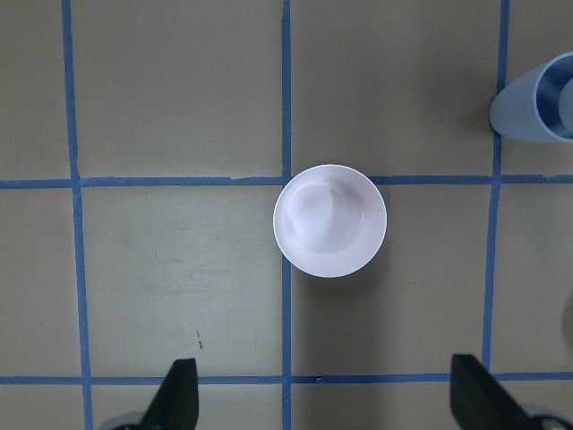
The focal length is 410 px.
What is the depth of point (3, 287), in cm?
48.1
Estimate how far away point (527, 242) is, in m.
0.481
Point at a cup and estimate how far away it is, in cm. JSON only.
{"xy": [329, 219], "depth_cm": 47.4}
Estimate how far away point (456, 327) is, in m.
0.491
